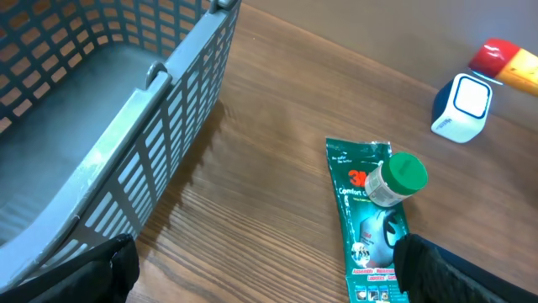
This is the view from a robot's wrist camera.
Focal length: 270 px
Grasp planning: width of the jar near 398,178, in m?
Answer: 0.062 m.
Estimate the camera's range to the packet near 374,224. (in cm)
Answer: 45.1 cm.
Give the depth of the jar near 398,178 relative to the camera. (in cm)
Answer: 41.5 cm.
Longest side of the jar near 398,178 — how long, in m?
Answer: 0.101 m.
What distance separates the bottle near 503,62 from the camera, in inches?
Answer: 17.2 in.
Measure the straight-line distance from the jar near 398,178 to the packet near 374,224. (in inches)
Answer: 3.6 in.
